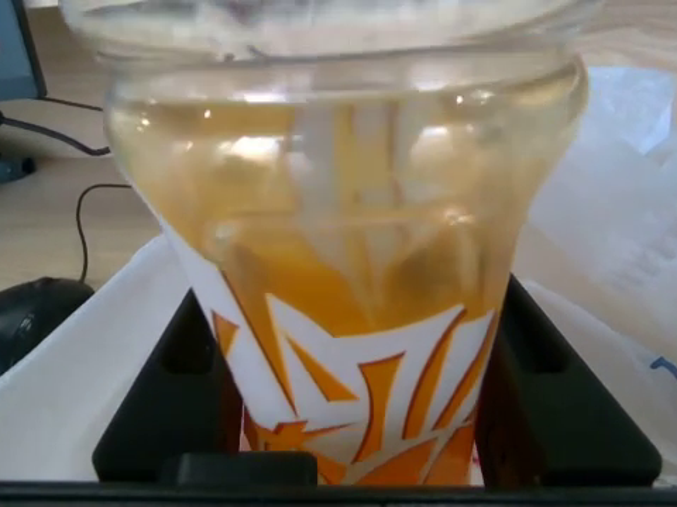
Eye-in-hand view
**In this picture, how far from the camera is pixel (628, 138), in meters? Roughly is fine.**
0.16

**What's nearer the camera in this picture, pixel (591, 140) or pixel (676, 306)?**
pixel (591, 140)

**Pixel (660, 86): less than 0.079 m from camera? Answer yes or no.**
No.

**Tell me how far into the scene pixel (50, 52) sits, measured from the camera. Use meters. Roughly is fine.**
0.42

